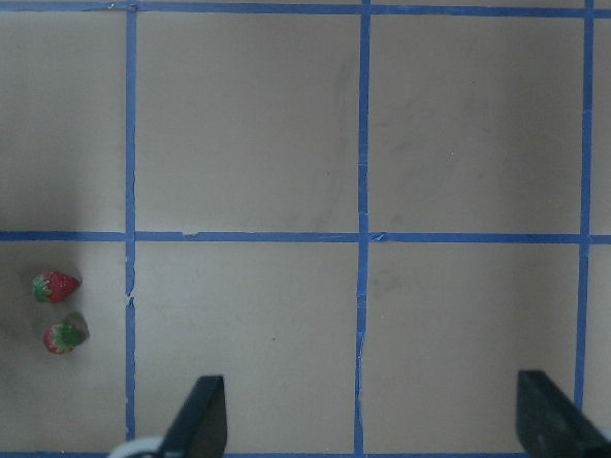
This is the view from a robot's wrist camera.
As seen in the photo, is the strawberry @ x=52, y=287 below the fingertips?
No

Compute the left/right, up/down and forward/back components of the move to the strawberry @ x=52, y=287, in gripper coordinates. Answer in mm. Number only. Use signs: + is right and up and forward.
(-295, -50, 310)

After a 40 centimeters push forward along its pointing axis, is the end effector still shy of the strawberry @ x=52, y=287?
No

